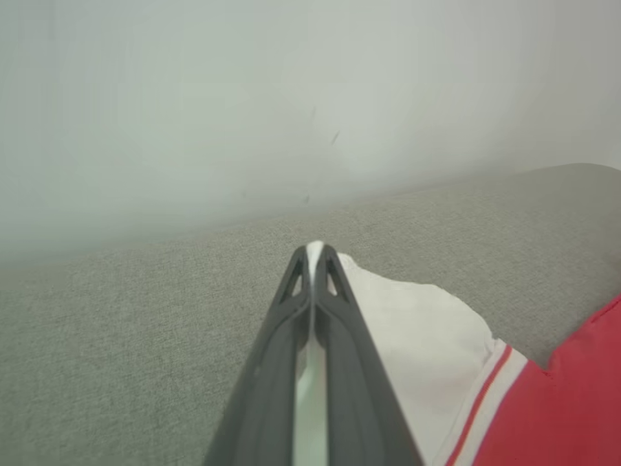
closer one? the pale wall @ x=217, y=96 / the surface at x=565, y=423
The surface at x=565, y=423
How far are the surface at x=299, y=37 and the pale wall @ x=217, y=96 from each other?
Approximately 10.2 centimetres
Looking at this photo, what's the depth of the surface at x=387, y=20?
Approximately 34.9 centimetres
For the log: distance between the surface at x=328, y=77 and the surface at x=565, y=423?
Approximately 37.0 centimetres
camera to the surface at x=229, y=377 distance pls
Approximately 17.2 centimetres
